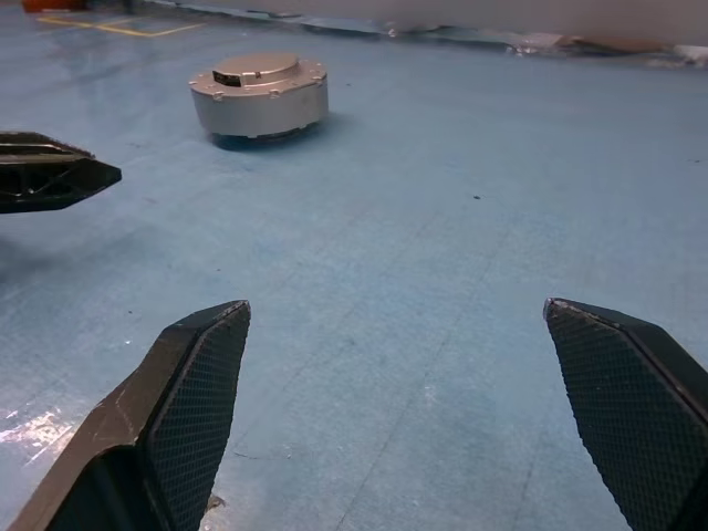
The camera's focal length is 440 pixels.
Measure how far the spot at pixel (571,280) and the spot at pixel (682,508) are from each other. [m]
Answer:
~0.135 m
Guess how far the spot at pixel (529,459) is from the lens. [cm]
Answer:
~12.4 cm
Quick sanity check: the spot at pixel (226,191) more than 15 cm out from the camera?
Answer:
yes
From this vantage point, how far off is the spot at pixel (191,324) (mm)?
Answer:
~81 mm
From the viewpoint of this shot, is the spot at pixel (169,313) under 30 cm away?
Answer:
yes
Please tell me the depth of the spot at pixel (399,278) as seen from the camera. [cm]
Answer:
~19.0 cm
